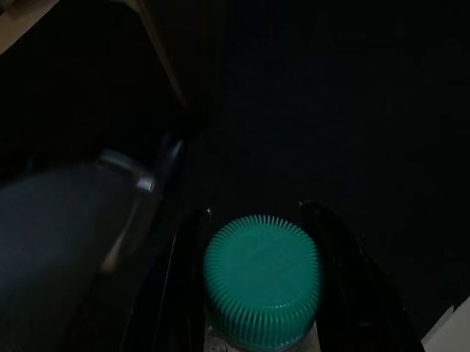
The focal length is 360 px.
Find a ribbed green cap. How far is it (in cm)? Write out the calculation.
Pixel: (263, 269)
Edges: (205, 284), (321, 284)
Span in the image = 321 - 205 = 116 px
Actual span: about 2.5 cm
Distance from the camera = focal length * actual span / span in the image = 360 * 2.5 / 116 = 7.8 cm
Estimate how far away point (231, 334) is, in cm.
7.5
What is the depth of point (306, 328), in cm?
7.5
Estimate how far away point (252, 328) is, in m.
0.072
